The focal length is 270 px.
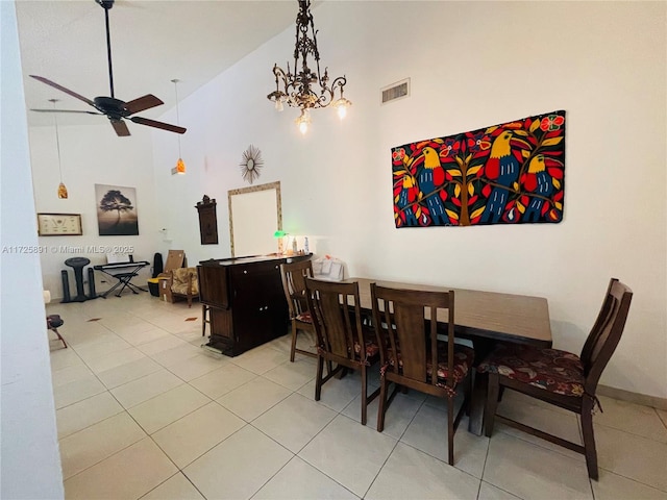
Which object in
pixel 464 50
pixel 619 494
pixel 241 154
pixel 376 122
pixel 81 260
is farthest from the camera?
pixel 81 260

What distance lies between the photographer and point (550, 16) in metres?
2.12

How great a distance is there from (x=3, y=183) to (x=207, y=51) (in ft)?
15.2

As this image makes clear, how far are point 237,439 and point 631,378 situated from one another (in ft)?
9.77

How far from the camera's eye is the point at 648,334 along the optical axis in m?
1.99

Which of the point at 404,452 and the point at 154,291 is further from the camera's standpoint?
the point at 154,291

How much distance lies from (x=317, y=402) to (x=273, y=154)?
3.58 meters

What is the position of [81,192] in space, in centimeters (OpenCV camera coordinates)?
(-565, -130, 595)

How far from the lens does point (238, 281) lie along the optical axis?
3.03 metres

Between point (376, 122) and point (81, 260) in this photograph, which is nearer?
point (376, 122)

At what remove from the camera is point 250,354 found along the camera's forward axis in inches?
120

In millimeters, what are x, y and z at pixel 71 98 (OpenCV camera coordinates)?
(-4691, -2714, 4746)

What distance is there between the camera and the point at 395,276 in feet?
10.2

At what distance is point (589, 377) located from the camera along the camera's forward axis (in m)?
1.41

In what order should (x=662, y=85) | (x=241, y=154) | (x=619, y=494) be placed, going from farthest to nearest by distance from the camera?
(x=241, y=154) > (x=662, y=85) > (x=619, y=494)

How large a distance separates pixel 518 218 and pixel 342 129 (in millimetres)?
2263

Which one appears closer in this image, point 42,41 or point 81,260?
point 42,41

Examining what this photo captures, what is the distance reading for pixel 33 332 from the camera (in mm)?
838

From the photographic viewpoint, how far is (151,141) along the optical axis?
23.0 feet

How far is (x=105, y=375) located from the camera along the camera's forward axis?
2.66 m

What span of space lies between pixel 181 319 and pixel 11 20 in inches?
168

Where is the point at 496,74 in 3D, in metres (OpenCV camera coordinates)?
(1.46, -1.58, 2.38)

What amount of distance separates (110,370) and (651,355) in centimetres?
478
